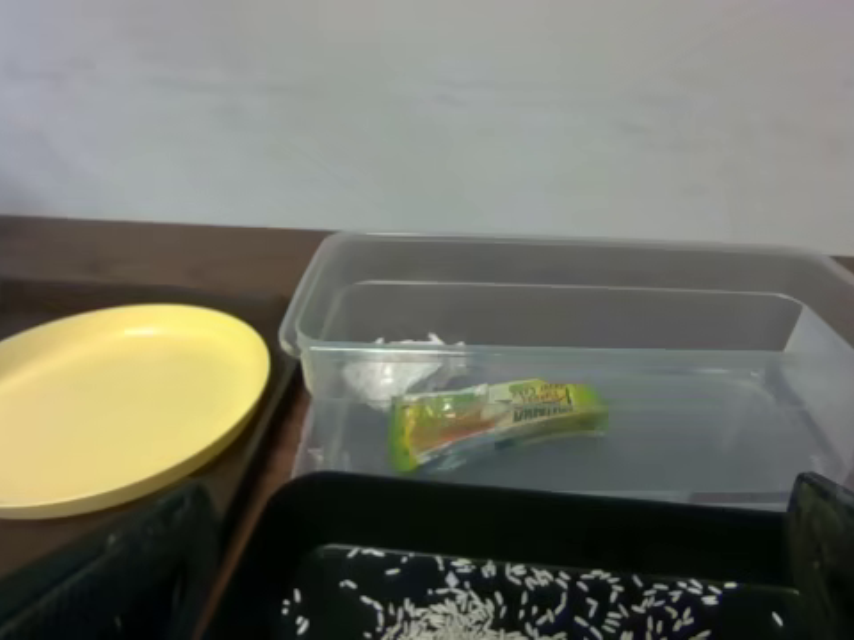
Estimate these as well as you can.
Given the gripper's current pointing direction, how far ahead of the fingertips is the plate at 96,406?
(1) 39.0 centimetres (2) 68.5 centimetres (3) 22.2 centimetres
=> (3) 22.2 centimetres
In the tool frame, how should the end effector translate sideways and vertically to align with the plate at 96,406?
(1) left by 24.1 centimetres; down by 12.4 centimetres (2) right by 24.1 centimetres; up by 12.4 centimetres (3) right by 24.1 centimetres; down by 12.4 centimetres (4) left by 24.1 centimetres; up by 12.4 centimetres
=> (1) left by 24.1 centimetres; down by 12.4 centimetres
